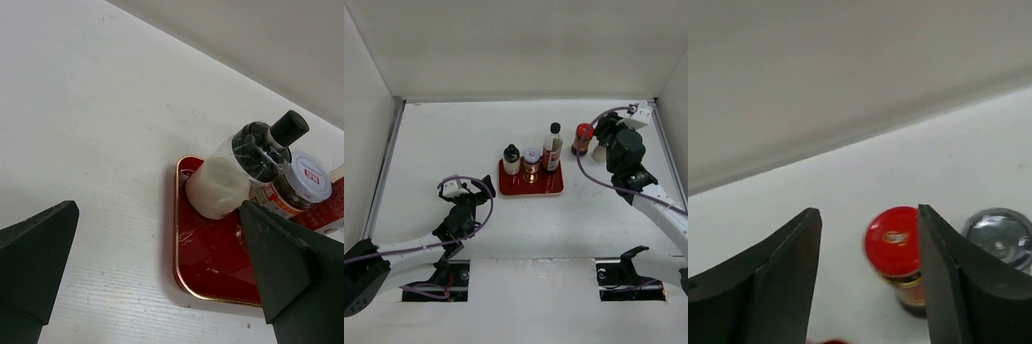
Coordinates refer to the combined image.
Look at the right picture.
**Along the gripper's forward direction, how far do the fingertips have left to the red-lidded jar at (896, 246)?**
69 millimeters

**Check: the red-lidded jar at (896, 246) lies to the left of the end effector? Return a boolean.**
false

